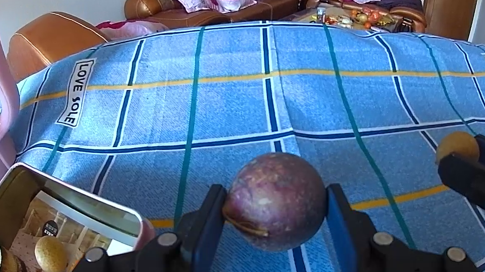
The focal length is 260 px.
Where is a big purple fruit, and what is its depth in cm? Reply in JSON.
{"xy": [276, 198], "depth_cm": 10.0}
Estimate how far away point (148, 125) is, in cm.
23.0
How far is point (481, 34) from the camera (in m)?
2.779
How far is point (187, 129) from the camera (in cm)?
23.0
